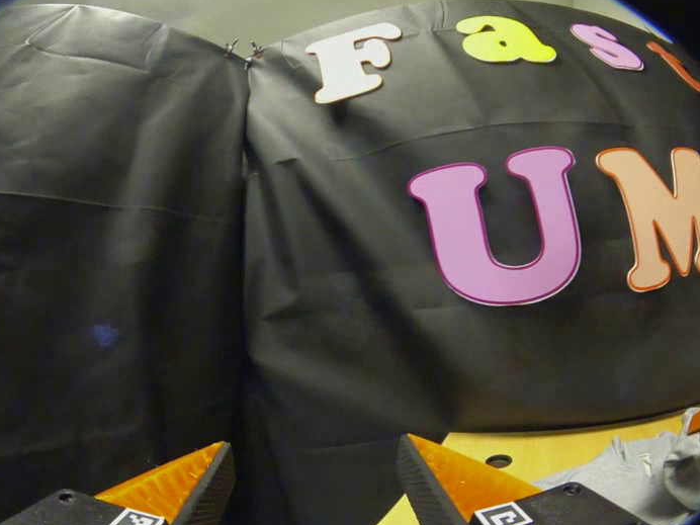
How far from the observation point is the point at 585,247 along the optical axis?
1.659 feet

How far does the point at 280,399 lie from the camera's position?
0.648m

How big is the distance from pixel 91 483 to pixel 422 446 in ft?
1.468

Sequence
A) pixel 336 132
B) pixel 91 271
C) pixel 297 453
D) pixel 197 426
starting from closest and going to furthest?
pixel 91 271 → pixel 197 426 → pixel 297 453 → pixel 336 132

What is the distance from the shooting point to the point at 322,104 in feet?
2.611

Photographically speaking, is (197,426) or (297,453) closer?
(197,426)

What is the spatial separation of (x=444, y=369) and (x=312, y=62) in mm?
1053

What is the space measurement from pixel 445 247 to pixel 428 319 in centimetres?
16.8

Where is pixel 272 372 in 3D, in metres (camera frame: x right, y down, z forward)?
(-0.169, 0.277, 0.664)

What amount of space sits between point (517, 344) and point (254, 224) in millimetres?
665

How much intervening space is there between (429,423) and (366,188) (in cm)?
61.6

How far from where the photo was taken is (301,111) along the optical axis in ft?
2.653

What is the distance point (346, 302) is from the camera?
700mm

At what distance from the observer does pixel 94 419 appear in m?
0.280

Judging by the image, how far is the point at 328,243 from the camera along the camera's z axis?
72.8 centimetres

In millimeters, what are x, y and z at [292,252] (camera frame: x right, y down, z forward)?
(-130, -27, 736)

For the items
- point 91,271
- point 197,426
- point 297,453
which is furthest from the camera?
point 297,453

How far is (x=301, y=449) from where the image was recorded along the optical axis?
61.5 centimetres

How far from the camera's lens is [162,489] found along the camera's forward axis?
7.2 centimetres

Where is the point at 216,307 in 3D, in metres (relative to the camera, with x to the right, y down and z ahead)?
(-0.260, 0.096, 0.591)

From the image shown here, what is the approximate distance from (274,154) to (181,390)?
0.666 metres

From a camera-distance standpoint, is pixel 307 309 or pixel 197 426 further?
pixel 307 309
